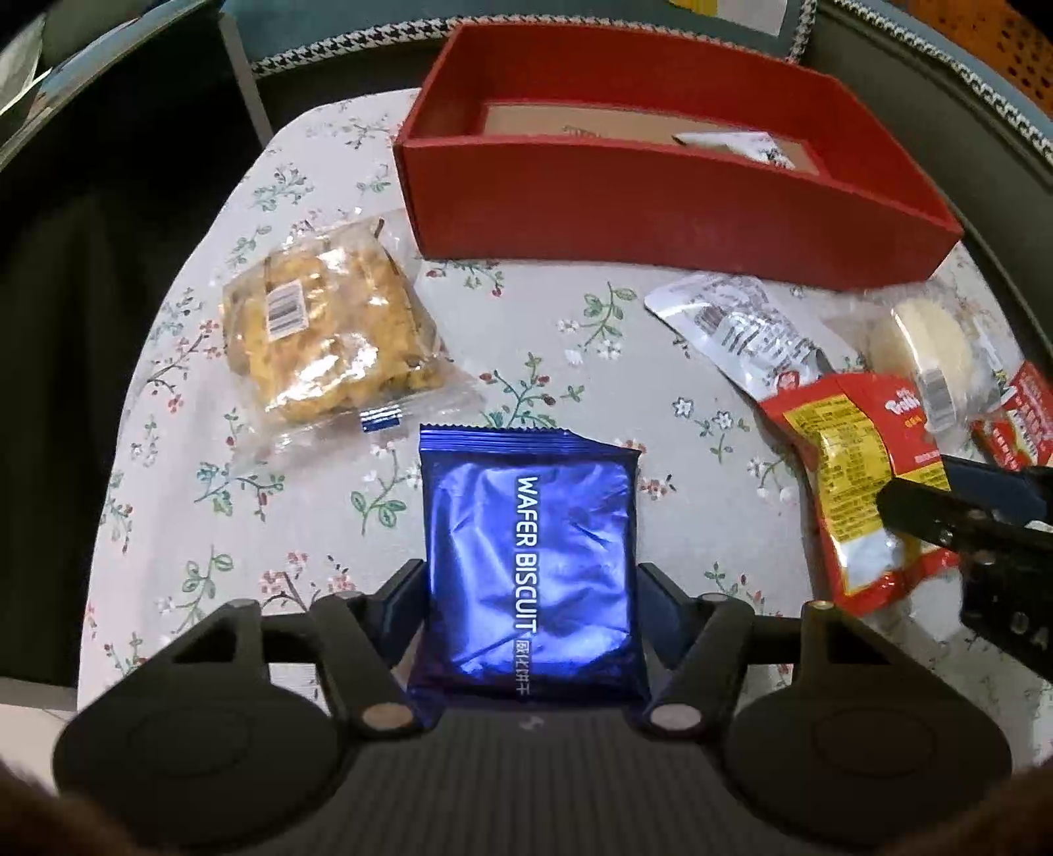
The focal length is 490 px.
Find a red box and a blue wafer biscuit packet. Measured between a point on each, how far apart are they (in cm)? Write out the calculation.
Red box: pixel (499, 180), depth ≈ 17.6 cm
Blue wafer biscuit packet: pixel (528, 515), depth ≈ 15.1 cm
Gap in the image plane ≈ 13.1 cm
Depth gap = 17.6 − 15.1 = 2.5 cm
Straight-line distance = √(gap in the image plane² + depth gap²) = √(13.1² + 2.5²) = 13.3 cm
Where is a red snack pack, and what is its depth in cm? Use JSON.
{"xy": [857, 429], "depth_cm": 15.3}
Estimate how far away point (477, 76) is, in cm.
26.4
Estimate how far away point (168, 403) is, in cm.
18.8
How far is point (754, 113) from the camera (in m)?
0.277
